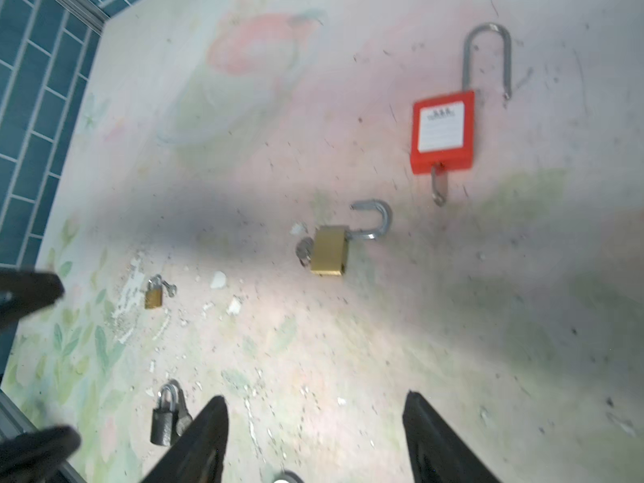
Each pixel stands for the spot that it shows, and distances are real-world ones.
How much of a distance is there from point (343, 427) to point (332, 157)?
205 mm

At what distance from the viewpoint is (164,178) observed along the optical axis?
0.361m

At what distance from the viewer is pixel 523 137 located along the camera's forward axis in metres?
0.187

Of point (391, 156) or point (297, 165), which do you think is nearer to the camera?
point (391, 156)

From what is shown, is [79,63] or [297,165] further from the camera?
[79,63]

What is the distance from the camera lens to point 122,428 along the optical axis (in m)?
0.294

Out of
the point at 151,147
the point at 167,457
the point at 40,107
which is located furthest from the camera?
the point at 40,107

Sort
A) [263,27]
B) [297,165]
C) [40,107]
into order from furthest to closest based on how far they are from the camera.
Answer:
[40,107] > [263,27] > [297,165]

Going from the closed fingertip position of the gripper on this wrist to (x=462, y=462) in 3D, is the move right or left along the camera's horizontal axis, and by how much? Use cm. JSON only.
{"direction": "right", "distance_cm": 3.8}

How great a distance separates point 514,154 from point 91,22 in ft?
2.803

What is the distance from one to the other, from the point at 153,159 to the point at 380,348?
1.264ft

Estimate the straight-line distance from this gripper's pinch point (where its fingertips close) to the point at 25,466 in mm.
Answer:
89

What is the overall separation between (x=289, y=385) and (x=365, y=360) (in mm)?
69

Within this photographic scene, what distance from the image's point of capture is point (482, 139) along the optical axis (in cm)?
19.8

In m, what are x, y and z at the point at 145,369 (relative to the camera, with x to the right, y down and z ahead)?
(-0.203, 0.138, 0.298)

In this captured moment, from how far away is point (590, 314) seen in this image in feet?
0.502

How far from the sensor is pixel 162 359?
289 mm

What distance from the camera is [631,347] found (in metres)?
0.143

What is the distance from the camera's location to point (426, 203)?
204 mm

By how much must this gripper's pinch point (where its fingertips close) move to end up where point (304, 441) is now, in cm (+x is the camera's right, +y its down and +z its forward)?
(-0.9, 9.0, 11.1)

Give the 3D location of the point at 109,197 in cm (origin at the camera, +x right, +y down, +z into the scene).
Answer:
(-33.5, -6.4, 41.8)

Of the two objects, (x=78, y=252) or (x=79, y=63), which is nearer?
(x=78, y=252)

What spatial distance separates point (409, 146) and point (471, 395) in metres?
0.168

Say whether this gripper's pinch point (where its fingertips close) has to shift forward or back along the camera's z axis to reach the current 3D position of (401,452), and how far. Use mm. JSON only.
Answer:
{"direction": "forward", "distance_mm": 83}

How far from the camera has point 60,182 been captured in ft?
1.698

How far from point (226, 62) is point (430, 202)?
0.314 metres

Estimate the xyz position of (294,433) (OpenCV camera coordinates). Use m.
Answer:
(-0.022, 0.142, 0.207)
